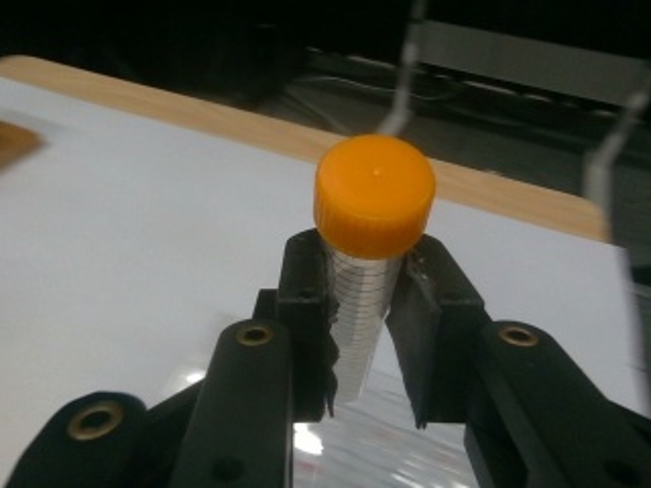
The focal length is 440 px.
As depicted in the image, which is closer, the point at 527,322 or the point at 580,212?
the point at 527,322

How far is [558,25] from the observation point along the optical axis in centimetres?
159.3

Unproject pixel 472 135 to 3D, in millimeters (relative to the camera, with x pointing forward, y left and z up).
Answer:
(1722, -570, 422)

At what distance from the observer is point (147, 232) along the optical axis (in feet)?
1.16

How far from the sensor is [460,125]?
69.67 inches

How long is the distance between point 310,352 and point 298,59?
2.03m

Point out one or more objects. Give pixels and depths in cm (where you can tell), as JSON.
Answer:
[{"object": "clear tube", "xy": [361, 310]}, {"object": "orange cap", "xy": [375, 196], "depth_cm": 6.4}, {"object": "white sheet", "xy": [90, 265], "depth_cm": 32.6}]

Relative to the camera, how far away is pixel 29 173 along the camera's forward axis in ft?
1.31

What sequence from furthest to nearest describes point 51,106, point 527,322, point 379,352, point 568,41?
point 568,41, point 51,106, point 527,322, point 379,352

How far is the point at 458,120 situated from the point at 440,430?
1.72m

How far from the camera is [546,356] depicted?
0.216 ft

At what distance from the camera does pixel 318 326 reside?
76 mm

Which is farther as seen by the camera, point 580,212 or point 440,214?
point 580,212

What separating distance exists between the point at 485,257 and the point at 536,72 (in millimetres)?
1414

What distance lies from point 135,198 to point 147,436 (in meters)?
0.36

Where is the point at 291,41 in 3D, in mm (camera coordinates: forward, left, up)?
(1750, 134, 805)

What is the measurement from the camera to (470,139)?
169.5 cm

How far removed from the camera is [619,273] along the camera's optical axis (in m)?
0.35
